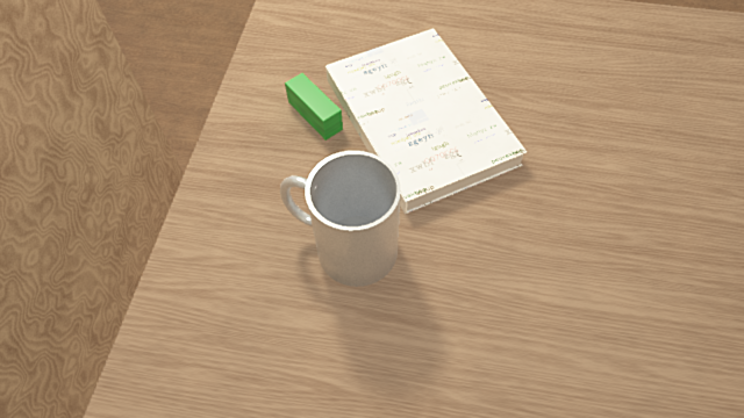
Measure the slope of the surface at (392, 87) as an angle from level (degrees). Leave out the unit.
0
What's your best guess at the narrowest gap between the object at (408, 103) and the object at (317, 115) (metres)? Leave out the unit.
0.013
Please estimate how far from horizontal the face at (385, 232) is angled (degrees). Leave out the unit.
90
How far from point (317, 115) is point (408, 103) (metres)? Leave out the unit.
0.103
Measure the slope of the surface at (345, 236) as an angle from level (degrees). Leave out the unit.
90
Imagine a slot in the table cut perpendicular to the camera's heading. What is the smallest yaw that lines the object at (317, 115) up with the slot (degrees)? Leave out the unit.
51
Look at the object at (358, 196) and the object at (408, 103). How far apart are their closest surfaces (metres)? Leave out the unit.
0.024
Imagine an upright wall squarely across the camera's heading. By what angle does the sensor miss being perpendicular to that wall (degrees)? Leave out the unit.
31
